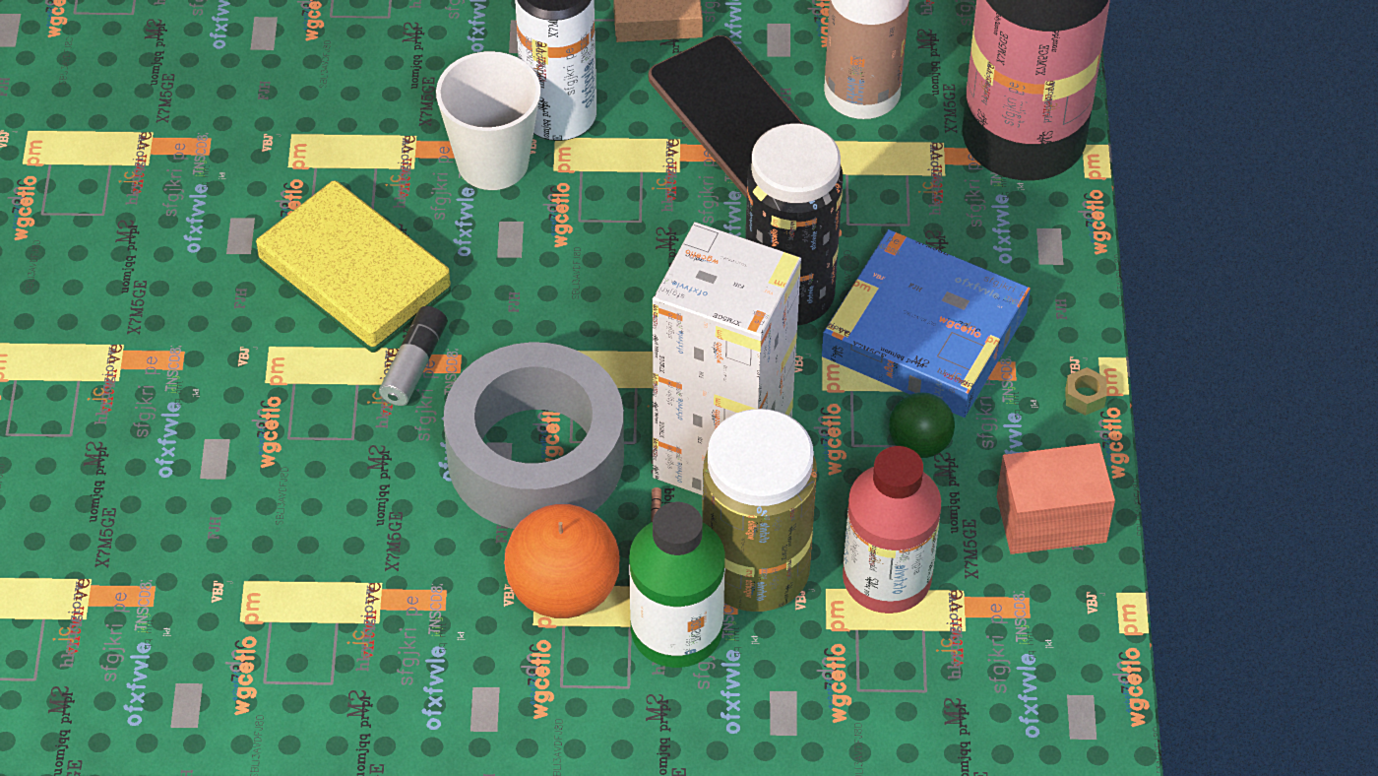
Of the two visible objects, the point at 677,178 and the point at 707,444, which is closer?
the point at 707,444

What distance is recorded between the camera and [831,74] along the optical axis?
7.532ft

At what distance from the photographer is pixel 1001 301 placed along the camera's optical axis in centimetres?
218.3

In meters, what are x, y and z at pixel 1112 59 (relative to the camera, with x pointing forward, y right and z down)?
(3.374, 0.436, -0.338)

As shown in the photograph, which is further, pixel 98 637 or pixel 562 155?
pixel 562 155

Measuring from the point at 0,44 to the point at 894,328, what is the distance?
0.686 m

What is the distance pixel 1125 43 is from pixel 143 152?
1.390m

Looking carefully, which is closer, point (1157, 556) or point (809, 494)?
point (809, 494)

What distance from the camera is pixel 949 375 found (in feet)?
7.047

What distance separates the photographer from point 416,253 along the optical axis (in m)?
2.209

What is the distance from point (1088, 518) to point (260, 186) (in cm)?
62.5

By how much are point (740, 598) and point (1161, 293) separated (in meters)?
1.238

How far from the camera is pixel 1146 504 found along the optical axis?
3.055 m

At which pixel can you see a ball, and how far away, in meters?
(922, 423), 2.113 meters

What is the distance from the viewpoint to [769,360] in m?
2.008

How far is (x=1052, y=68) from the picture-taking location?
218.6cm

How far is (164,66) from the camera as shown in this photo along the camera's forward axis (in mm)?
2337

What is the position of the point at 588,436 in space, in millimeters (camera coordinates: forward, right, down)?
(2095, -64, 31)
